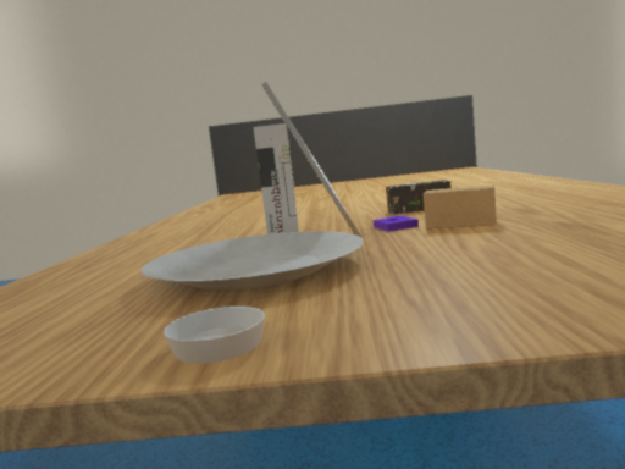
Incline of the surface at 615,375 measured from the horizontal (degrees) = 90°
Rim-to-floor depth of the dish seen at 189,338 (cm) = 1.5 cm
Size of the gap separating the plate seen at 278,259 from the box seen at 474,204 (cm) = 15.9 cm
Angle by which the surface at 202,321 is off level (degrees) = 75°
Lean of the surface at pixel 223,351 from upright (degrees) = 16°
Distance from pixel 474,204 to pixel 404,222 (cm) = 10.6 cm
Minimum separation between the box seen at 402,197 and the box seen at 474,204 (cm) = 16.2 cm
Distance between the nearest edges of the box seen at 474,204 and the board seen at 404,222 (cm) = 1.4 cm
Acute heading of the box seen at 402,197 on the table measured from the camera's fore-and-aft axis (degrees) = 90°
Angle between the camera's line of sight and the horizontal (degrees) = 9°
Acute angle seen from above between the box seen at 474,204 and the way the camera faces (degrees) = 69°
